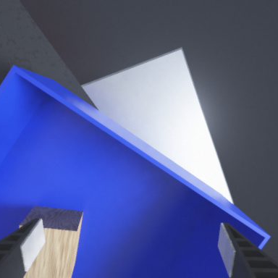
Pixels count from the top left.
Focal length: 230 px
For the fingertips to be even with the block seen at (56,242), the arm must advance 5.4 cm.
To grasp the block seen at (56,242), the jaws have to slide left.
